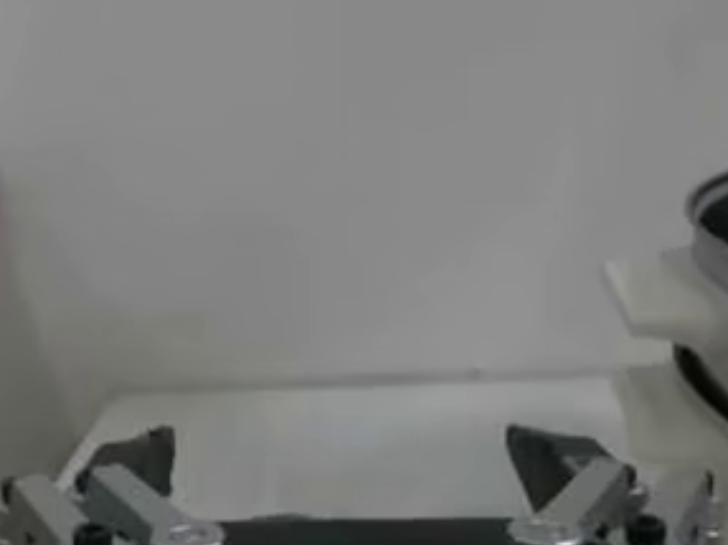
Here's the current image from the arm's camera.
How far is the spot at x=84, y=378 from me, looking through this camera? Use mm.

The depth is 748 millimeters.

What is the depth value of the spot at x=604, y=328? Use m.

It's roughly 0.718 meters from the lens.

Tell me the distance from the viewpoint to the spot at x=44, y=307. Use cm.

About 72.9 centimeters.

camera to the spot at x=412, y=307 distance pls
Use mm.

Estimated at 717 millimeters.

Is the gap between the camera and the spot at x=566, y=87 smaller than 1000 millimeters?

yes

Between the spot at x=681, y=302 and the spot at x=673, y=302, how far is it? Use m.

It's about 0.003 meters.

